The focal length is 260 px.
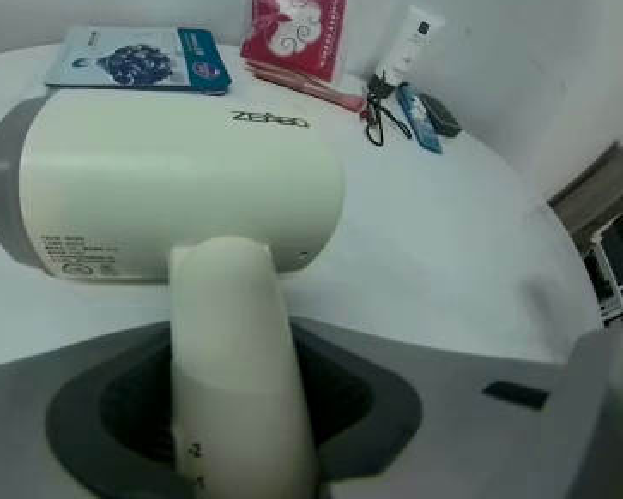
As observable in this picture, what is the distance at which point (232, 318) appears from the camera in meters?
0.073

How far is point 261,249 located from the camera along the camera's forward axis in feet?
0.296

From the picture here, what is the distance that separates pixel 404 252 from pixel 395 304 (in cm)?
4.0

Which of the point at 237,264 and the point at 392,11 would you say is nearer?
the point at 237,264

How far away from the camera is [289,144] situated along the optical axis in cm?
8.3

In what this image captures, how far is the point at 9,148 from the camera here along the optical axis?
0.037 meters

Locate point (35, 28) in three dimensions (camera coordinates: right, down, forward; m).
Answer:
(-0.271, -0.225, 0.101)

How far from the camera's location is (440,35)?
26.7 centimetres

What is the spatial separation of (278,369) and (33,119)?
0.107m

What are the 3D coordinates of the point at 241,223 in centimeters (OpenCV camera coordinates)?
(-2.2, -0.8, 8.2)

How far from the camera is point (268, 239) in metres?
0.092

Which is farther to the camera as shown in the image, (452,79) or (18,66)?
(452,79)

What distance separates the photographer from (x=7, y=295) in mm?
65

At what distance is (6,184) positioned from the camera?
39 millimetres

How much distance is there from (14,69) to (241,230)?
246mm

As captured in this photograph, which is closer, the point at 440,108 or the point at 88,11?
the point at 88,11

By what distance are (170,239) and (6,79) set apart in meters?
0.219

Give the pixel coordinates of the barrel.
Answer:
(174, 187)
